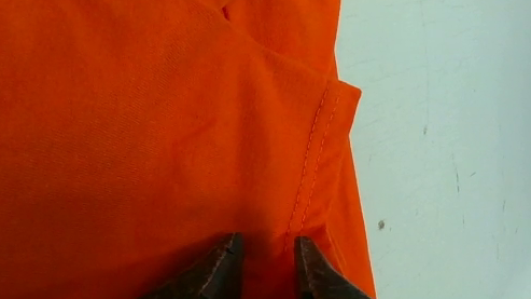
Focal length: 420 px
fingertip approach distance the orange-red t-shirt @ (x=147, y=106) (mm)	9
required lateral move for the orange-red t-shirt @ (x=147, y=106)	left
